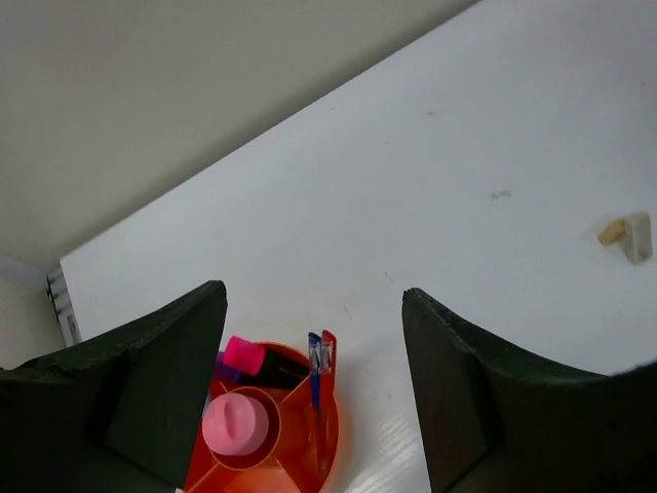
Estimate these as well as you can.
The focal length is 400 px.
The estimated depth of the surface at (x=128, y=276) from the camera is 55.4 centimetres.
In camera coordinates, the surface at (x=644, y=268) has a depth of 42.5 centimetres.
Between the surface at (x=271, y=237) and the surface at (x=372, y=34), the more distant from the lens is the surface at (x=372, y=34).
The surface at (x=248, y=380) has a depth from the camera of 36.4 centimetres.
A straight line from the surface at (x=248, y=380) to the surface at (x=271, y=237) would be 21.9 centimetres long.
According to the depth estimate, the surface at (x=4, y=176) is 48.5 centimetres from the camera.
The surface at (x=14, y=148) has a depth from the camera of 46.9 centimetres.
